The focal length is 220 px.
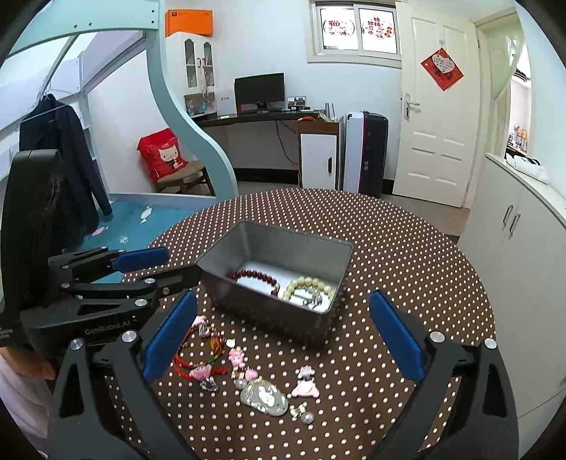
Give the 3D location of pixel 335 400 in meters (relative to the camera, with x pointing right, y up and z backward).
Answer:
(0.047, -0.151, -0.148)

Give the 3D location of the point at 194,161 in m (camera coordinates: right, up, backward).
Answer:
(-0.820, 0.644, -1.850)

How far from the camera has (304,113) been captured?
1.463 meters

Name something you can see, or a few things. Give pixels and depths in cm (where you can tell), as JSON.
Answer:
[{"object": "dark red bead bracelet", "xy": [256, 275]}, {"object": "pale bead bracelet", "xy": [311, 285]}, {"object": "metal tin", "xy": [272, 318], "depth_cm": 19.5}, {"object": "pink bear charm", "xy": [305, 382], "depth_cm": 16.1}, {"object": "table", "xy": [407, 254], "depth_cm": 29.4}, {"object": "grey-white pendant", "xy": [263, 394], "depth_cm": 15.1}]

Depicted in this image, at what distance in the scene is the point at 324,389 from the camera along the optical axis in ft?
0.518

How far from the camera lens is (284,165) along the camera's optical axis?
231.3cm

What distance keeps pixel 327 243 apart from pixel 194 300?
0.530 ft

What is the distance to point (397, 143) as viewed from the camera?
5.794ft

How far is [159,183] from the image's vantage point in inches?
62.46

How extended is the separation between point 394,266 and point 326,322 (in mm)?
168

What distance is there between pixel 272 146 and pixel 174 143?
1.026 metres

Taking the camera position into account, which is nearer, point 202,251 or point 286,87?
point 202,251

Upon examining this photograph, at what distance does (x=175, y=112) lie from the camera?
714 mm

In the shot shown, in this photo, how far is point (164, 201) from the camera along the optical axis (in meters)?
1.041

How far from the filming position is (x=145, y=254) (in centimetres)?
17.2

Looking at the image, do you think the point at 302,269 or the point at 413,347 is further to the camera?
the point at 302,269

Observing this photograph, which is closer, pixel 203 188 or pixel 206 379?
pixel 206 379

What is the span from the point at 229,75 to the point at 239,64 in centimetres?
16.0
